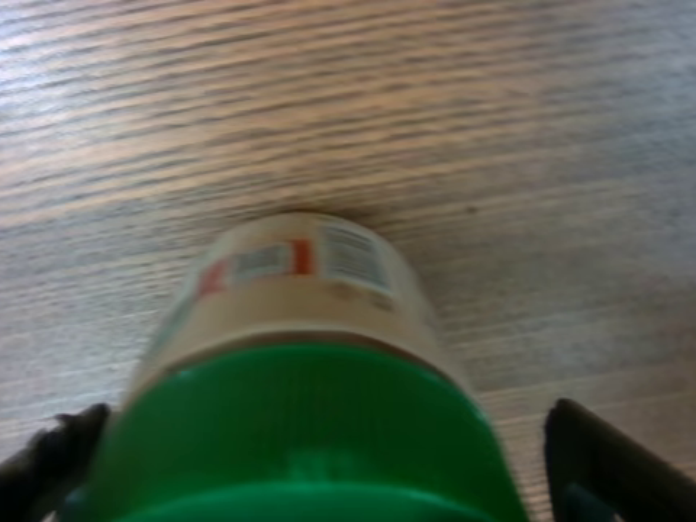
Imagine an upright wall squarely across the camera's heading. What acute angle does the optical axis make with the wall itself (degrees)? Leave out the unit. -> 24
